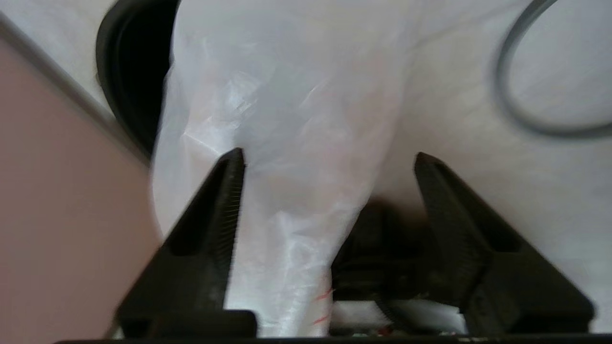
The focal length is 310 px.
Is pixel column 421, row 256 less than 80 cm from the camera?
yes

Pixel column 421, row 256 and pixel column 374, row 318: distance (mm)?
approximately 138 mm

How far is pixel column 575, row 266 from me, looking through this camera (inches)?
approximately 27.0 in

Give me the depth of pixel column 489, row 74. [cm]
approximately 45.3 cm

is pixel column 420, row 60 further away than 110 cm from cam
no

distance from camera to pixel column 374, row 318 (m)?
approximately 0.537 m

